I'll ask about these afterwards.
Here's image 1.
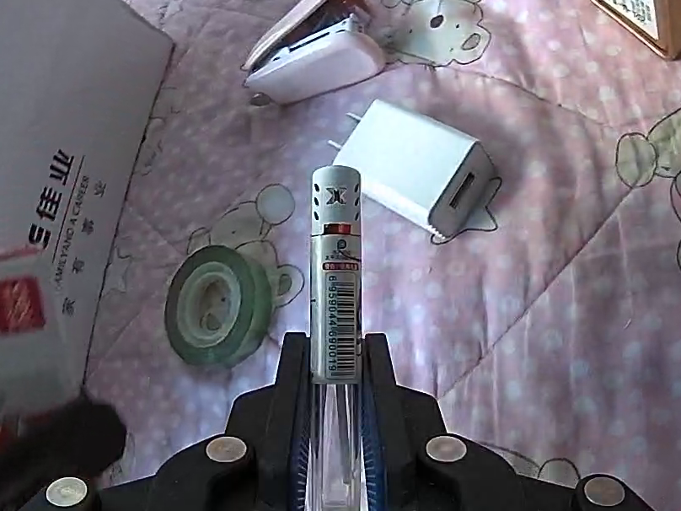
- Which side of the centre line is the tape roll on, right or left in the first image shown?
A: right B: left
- B: left
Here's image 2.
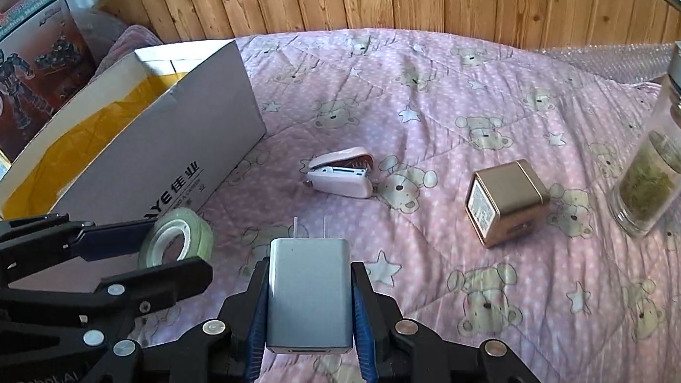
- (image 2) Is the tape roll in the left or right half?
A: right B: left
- B: left
